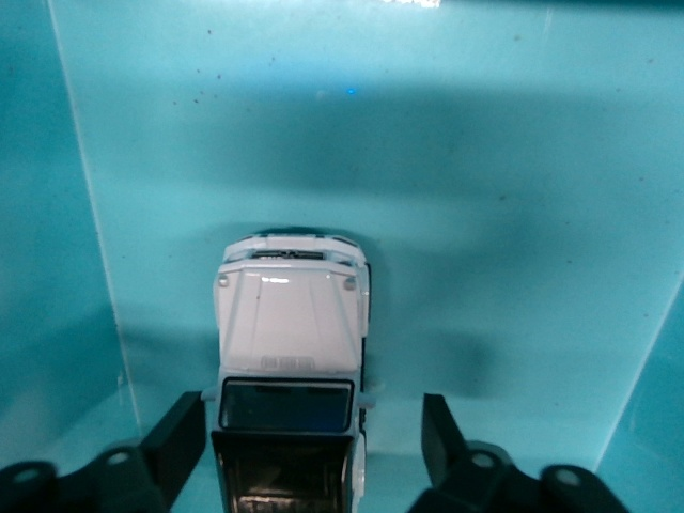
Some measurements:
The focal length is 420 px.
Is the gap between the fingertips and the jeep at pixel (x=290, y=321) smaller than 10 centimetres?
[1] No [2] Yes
2
